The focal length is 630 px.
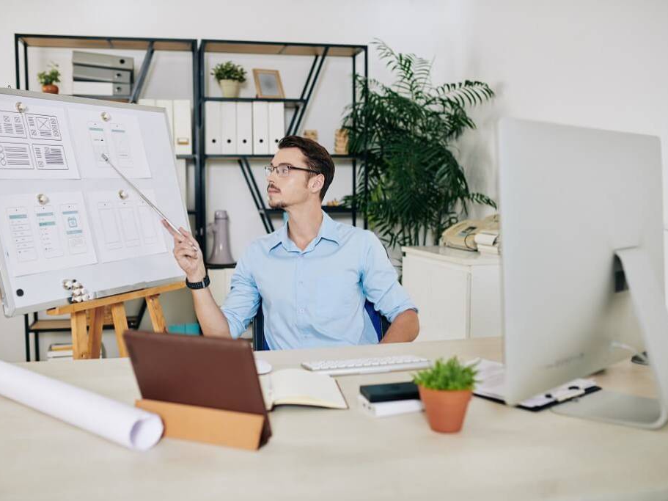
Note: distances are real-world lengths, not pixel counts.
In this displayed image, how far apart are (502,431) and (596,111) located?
2197 mm

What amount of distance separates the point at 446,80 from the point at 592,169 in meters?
3.39

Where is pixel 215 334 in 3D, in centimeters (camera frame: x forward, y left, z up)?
(188, 36, -25)

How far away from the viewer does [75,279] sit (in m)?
1.76

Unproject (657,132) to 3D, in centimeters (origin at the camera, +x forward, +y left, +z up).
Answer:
(252, -128, 47)

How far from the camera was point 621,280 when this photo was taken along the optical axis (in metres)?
1.10

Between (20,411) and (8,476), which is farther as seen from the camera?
(20,411)

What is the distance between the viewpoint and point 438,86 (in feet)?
14.2

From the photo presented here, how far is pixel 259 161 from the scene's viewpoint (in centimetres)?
416

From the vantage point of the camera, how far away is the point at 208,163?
13.6ft

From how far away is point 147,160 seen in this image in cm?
210

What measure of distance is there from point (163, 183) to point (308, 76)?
7.61 ft

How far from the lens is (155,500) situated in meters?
0.79

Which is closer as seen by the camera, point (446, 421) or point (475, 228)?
point (446, 421)

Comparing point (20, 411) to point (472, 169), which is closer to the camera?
point (20, 411)

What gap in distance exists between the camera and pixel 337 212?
4.19 metres

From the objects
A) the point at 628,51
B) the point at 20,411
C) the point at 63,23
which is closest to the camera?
the point at 20,411

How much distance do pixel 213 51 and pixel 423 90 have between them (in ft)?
4.55

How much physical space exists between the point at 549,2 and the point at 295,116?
1667mm

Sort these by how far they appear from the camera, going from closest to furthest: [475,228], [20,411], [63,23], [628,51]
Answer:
1. [20,411]
2. [628,51]
3. [475,228]
4. [63,23]

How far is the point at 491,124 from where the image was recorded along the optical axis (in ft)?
12.0

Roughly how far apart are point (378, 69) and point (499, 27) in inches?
38.7

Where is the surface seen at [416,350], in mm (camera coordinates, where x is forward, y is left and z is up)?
(1547, -200, -245)
